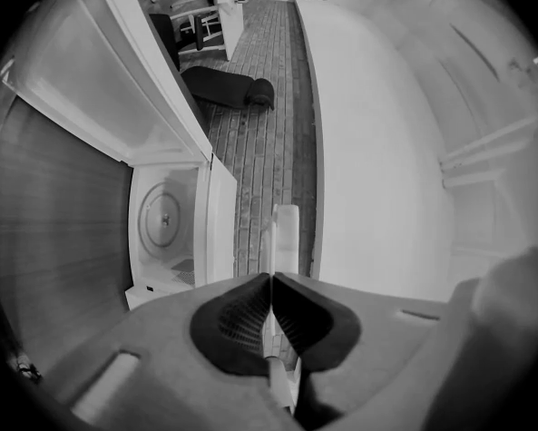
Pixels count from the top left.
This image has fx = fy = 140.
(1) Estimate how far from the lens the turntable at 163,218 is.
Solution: 0.385 meters
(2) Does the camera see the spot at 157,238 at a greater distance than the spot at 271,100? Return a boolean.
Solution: False
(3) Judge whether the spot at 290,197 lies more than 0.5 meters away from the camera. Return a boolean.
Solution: True
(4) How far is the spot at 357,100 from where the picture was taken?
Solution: 0.667 meters
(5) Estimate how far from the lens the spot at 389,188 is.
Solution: 0.674 meters
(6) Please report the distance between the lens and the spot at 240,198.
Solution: 0.772 meters
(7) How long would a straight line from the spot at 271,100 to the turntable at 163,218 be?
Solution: 0.843 meters
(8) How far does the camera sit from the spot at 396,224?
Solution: 0.676 meters
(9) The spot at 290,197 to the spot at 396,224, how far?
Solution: 0.707 meters
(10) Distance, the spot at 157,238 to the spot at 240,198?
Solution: 0.486 meters
